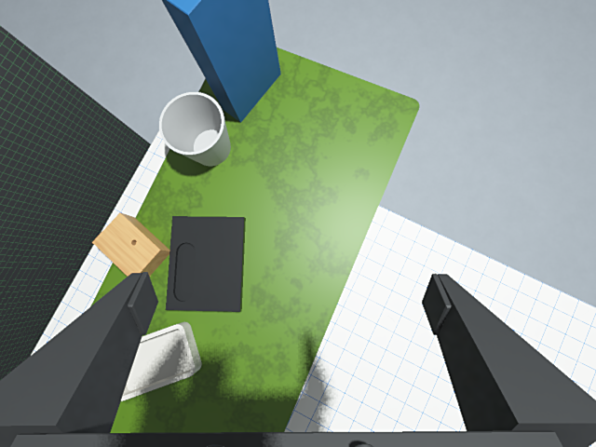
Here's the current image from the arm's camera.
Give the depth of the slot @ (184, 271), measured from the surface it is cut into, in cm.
0.6
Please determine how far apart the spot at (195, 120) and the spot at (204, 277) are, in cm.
20.9
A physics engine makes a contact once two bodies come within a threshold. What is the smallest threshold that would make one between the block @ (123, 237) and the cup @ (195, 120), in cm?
11.0
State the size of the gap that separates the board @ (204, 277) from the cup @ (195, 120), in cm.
7.1
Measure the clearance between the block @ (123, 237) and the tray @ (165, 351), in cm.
6.9
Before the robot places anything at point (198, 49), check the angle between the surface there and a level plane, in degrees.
90
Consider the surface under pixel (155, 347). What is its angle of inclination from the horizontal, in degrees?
0
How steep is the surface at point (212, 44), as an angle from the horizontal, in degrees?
90
